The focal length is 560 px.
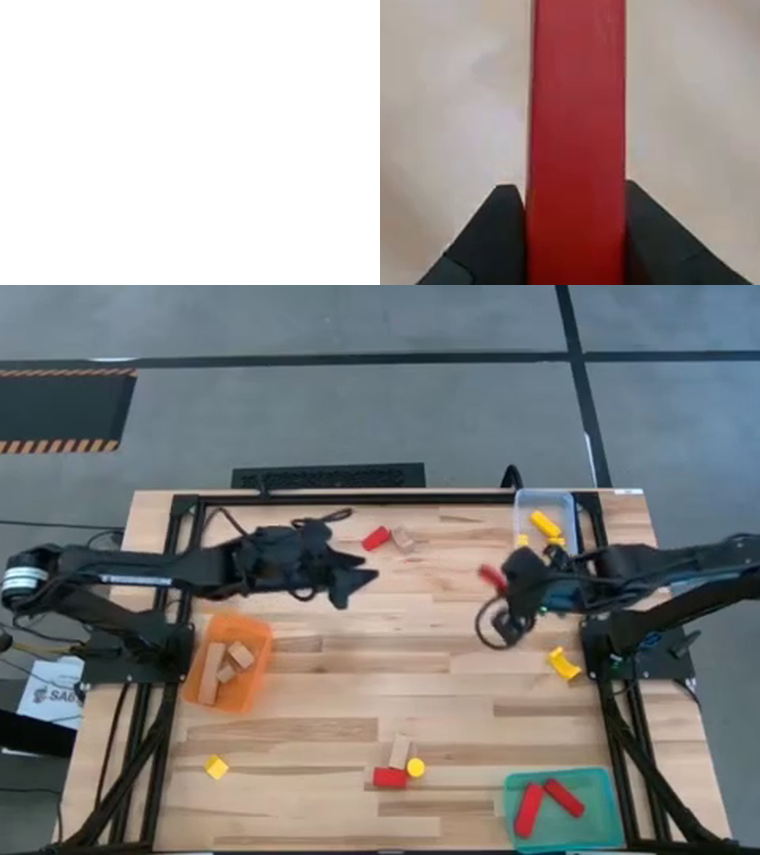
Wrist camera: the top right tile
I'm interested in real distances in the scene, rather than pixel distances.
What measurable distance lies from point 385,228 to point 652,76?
18.1 centimetres

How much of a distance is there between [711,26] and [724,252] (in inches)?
5.48

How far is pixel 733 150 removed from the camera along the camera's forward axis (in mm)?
346

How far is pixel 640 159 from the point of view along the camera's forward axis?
0.34 m

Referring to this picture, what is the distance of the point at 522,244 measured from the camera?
3.28 inches

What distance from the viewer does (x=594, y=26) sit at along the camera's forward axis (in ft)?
0.31

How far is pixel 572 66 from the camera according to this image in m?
0.09

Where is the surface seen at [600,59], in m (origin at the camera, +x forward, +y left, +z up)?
(0.094, -0.005, 0.014)

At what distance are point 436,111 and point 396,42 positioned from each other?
5.1 centimetres

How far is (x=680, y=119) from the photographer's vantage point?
1.133 ft

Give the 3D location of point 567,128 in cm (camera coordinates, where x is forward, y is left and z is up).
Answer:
(9.1, 0.1, 0.2)

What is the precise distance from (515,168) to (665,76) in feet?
0.36

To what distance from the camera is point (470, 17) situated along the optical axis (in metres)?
0.34

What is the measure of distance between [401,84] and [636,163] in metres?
0.14

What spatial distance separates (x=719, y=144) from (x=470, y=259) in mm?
291

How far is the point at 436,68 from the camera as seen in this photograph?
327 millimetres

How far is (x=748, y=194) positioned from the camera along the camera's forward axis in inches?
13.40

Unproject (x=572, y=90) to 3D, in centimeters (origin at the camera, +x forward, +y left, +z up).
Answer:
(9.2, 0.0, 0.9)
